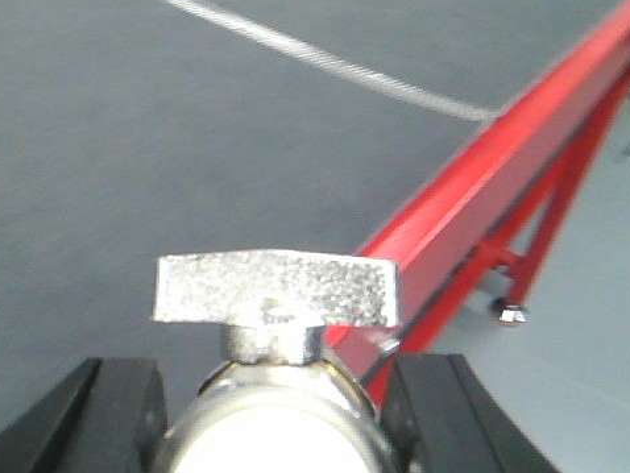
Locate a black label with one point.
This photo doesn't show any black label.
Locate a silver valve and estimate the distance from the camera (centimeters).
x=276, y=453, 9 cm
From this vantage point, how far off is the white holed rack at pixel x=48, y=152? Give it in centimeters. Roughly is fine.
This image doesn't seem to have a white holed rack in it.
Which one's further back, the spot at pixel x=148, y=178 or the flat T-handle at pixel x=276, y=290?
the spot at pixel x=148, y=178
